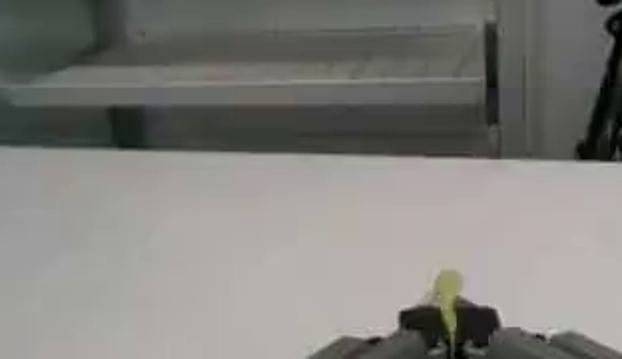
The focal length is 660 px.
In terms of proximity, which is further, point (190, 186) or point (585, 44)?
point (585, 44)

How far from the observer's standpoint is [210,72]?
1.238 meters

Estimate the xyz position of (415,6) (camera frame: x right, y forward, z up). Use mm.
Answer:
(213, 1325, 349)

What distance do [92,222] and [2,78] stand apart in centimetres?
92.4

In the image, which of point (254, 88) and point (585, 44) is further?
point (585, 44)

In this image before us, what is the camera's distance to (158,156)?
0.660m

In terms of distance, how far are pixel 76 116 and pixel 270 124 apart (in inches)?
16.00

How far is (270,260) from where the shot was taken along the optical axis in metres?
0.442

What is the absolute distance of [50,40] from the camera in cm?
144.9

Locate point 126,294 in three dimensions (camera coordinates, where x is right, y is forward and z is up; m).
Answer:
(-0.110, 0.431, -0.070)

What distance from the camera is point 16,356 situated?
0.389 metres

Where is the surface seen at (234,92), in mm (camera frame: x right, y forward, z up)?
(-121, 1134, 143)

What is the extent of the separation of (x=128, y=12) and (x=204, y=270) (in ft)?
4.173

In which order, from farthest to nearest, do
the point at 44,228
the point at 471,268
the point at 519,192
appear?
the point at 44,228
the point at 519,192
the point at 471,268

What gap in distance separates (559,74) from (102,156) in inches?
41.21

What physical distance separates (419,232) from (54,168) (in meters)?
0.386

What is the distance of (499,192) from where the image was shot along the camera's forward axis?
0.481m

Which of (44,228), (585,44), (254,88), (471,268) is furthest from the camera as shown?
(585,44)

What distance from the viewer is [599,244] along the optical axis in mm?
394

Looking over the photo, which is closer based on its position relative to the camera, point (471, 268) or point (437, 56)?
point (471, 268)

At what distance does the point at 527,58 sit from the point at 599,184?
0.943 m

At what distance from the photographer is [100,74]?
1342 mm

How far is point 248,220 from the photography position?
0.502m
